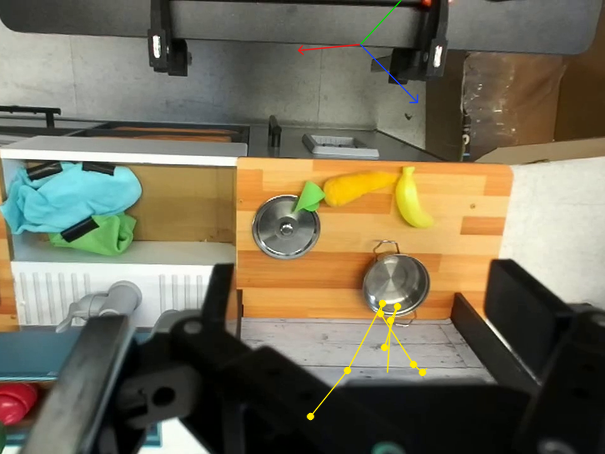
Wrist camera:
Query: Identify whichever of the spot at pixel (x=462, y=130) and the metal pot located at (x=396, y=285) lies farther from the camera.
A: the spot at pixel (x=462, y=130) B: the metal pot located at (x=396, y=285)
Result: A
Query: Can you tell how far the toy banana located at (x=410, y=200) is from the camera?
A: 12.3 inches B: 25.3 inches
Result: B
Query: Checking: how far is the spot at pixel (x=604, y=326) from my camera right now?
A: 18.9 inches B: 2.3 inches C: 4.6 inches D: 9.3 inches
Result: C
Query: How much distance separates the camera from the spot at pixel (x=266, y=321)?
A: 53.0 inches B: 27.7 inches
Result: B
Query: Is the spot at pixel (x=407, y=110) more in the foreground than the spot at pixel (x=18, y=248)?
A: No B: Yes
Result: A
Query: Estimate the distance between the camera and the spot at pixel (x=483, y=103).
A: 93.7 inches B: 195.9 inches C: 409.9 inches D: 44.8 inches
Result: D
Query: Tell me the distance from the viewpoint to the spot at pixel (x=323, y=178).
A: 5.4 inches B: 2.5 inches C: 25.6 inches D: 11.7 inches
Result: C
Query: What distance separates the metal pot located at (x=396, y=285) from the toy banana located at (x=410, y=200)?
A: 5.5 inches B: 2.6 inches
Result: A
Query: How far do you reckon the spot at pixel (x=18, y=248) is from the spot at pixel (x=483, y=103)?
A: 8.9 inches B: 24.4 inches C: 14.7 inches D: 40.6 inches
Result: D
